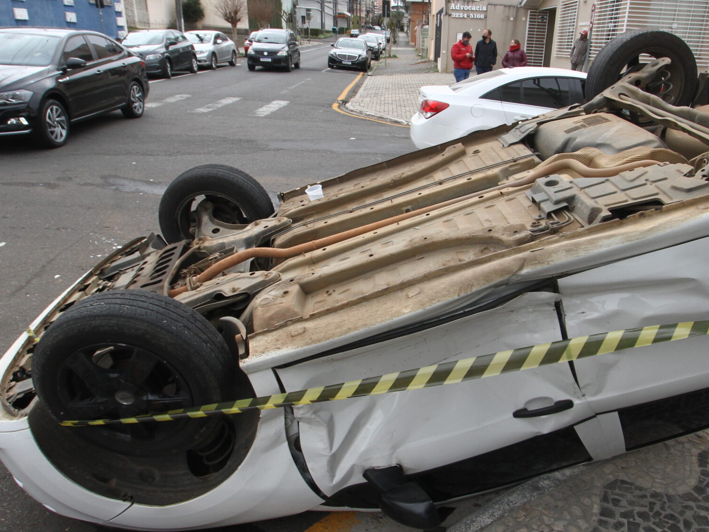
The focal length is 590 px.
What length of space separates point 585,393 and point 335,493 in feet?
3.23

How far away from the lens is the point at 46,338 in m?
2.24

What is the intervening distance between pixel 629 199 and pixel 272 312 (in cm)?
138

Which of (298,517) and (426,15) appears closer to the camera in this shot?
(298,517)

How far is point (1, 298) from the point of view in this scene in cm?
463

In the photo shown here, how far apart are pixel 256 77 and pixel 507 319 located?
2032 cm

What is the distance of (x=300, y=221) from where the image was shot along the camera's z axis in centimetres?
361

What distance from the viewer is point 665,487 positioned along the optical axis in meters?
2.46

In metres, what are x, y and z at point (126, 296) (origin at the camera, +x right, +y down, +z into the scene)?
(-0.79, 0.11, 2.22)

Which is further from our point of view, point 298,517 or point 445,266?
point 298,517

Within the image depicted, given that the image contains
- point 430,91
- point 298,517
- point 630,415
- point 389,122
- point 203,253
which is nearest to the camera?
point 630,415

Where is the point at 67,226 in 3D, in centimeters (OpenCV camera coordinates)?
(-275, -39, 613)

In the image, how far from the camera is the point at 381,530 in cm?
252

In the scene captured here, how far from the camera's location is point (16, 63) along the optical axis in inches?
359

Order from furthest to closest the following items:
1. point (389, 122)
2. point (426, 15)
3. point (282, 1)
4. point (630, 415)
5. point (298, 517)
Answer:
point (282, 1)
point (426, 15)
point (389, 122)
point (298, 517)
point (630, 415)

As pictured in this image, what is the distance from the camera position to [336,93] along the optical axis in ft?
57.2

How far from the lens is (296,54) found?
2415cm

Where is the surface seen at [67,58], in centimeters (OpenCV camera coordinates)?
(-432, -317, 956)

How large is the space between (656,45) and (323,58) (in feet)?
103

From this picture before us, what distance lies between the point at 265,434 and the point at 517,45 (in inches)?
533

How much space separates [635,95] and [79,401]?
3.25m

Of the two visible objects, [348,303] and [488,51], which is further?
[488,51]

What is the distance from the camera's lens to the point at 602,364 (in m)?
1.96
